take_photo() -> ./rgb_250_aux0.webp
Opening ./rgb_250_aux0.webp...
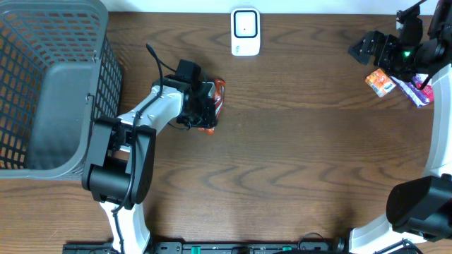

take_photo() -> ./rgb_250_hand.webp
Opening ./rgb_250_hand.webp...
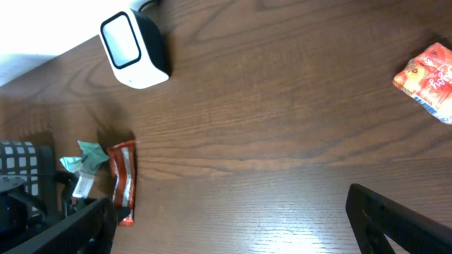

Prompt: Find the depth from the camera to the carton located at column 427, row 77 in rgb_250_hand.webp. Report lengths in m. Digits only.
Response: 0.240

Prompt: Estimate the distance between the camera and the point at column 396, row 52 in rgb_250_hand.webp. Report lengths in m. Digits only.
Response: 0.277

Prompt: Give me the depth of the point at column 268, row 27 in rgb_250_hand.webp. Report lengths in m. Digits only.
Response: 0.350

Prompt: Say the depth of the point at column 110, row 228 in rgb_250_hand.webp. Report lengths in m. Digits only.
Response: 0.087

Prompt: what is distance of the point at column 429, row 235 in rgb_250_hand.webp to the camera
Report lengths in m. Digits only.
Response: 0.057

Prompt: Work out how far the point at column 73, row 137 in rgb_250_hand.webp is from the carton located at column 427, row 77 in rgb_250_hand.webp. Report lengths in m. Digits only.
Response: 0.682

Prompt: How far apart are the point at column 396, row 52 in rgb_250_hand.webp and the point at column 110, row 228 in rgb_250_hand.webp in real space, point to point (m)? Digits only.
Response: 0.342

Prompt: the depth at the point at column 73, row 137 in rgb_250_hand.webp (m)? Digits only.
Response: 0.570

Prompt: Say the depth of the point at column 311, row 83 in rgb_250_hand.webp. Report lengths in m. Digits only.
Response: 0.320

